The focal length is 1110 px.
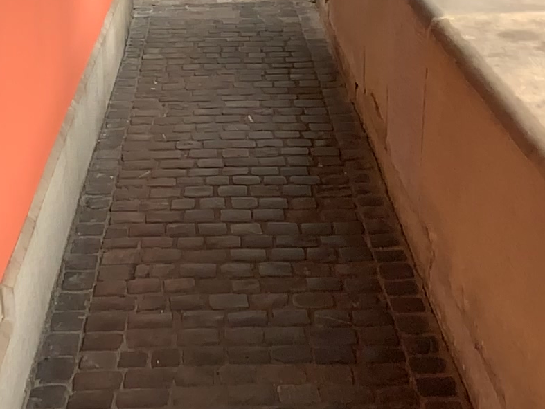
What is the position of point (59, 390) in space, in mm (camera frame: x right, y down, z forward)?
(-481, 420, 2511)

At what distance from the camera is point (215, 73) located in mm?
4822

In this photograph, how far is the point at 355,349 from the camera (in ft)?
8.79

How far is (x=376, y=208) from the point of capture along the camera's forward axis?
11.4ft

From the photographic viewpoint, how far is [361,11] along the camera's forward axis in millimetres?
4128

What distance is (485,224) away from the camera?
7.42 ft

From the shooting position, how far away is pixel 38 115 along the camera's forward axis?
9.54ft

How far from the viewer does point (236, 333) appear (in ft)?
9.01

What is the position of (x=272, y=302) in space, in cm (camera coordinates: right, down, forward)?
(0, 25, 290)

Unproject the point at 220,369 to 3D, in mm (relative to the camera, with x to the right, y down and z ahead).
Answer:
(-121, 384, 2592)

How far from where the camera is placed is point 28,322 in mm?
2578

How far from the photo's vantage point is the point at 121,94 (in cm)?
458
